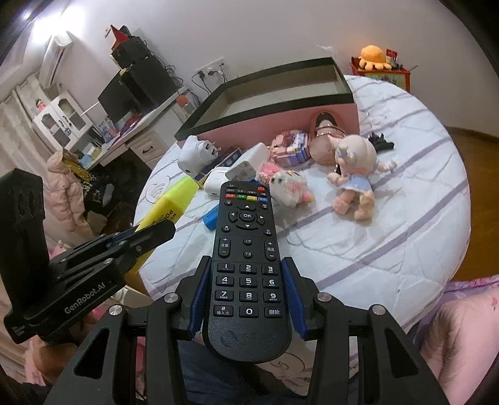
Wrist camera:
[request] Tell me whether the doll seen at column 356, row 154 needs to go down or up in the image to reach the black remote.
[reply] Down
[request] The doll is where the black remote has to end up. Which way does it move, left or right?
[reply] Right
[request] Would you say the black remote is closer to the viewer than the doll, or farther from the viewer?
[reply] Closer
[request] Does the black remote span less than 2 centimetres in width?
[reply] Nope
